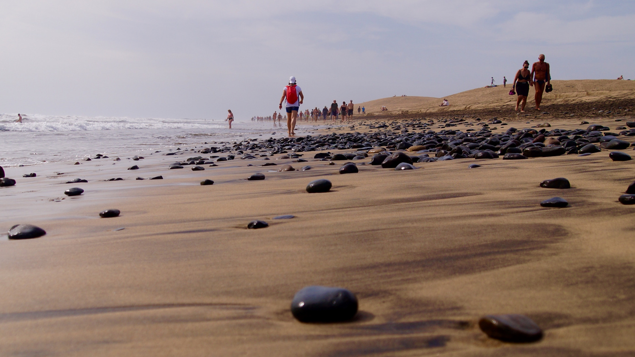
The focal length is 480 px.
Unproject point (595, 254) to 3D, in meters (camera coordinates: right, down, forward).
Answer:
(0.85, 0.23, 1.57)

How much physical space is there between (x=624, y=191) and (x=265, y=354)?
92.3 inches

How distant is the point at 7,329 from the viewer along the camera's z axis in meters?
1.16

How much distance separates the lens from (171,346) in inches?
41.1

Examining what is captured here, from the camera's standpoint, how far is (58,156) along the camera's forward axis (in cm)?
946

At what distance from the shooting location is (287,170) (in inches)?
202

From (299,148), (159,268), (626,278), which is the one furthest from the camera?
(299,148)

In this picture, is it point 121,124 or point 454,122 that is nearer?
point 454,122

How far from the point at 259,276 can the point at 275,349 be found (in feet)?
1.69

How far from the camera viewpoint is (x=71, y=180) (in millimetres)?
5039

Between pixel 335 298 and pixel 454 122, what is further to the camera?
pixel 454 122

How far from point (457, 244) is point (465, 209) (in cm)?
66

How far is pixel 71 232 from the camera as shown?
232 cm

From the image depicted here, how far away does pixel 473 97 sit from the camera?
1493 inches

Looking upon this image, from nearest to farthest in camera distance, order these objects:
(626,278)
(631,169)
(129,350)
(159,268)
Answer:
(129,350), (626,278), (159,268), (631,169)

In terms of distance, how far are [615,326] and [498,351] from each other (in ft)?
0.93

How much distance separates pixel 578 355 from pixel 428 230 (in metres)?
1.07

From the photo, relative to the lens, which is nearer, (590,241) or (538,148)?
(590,241)

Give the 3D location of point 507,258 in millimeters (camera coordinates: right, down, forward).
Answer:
(597, 255, 1585)

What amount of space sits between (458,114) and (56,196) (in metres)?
23.6

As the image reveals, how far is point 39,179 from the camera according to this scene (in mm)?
5335

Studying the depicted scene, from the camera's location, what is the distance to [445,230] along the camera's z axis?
2.00 metres

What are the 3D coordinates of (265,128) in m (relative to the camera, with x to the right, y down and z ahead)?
(-3.46, -3.28, 31.34)
